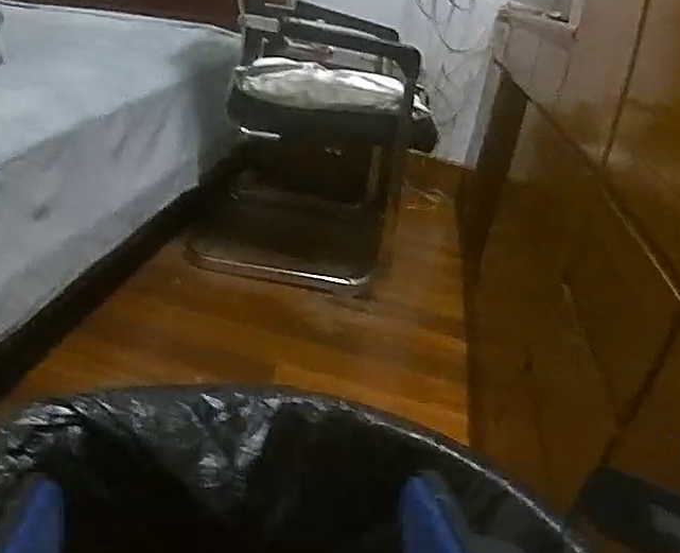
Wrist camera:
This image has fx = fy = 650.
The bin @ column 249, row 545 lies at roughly 345 millimetres from the camera.
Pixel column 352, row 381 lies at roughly 1301 millimetres from the camera.
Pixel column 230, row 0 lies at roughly 2156 millimetres from the camera.
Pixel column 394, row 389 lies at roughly 1310 millimetres from the camera.
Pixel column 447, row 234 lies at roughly 2152 millimetres from the camera.
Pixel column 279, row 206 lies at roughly 1958 millimetres from the camera.
